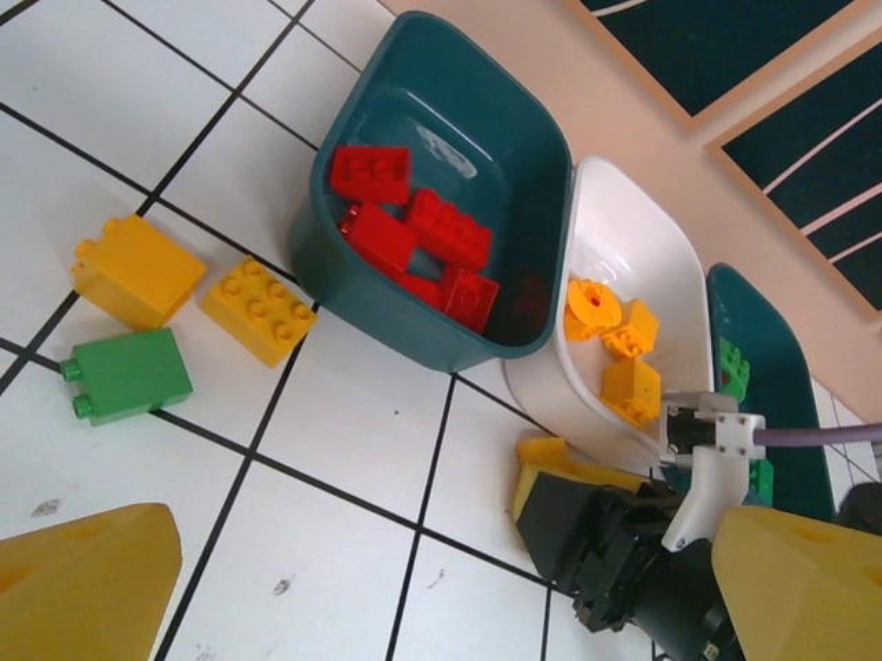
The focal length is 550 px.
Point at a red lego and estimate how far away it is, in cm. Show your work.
Location: (448, 234)
Edge pixels: (408, 207), (487, 260)
Span in pixels = √((487 − 408)² + (260 − 207)²) = 95 px
True span ≈ 6.6 cm
Depth = focal length × true span ÷ span in pixels = 550 × 6.6 ÷ 95 = 38.2 cm
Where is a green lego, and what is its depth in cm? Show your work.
Location: (132, 375)
Edge pixels: (114, 337), (136, 413)
Span in pixels = √((136 − 114)² + (413 − 337)²) = 79 px
True span ≈ 3.3 cm
Depth = focal length × true span ÷ span in pixels = 550 × 3.3 ÷ 79 = 23.0 cm
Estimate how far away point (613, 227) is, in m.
0.492
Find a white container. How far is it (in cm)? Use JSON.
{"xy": [626, 244], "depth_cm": 50.3}
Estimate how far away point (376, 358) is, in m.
0.321
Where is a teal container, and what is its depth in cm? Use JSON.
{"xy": [430, 95], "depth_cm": 42.4}
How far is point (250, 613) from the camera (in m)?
0.231
